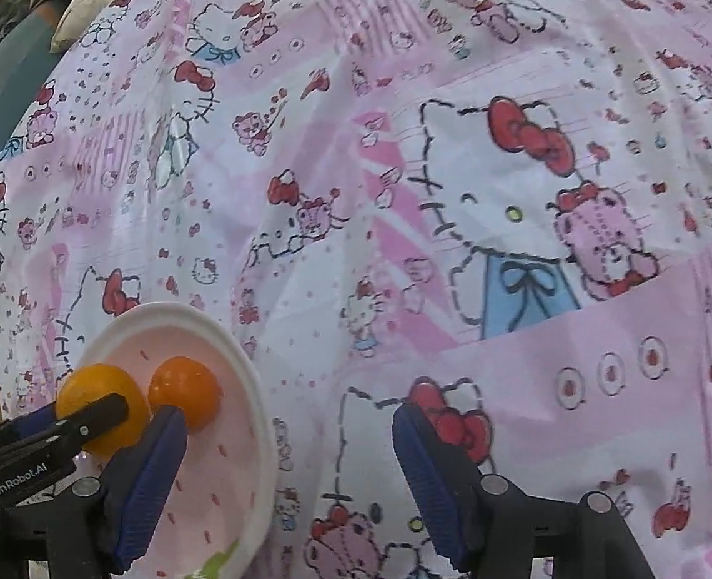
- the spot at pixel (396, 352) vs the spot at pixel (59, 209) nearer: spot at pixel (396, 352)
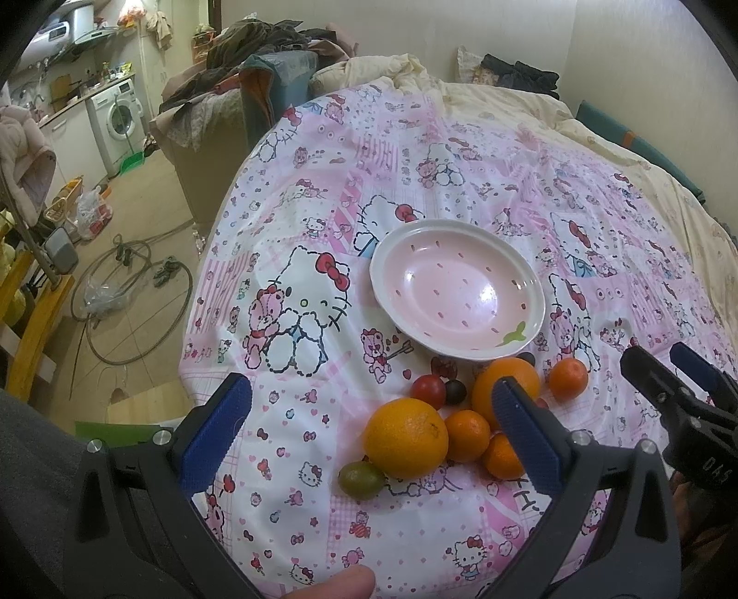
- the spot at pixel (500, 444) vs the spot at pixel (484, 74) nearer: spot at pixel (500, 444)
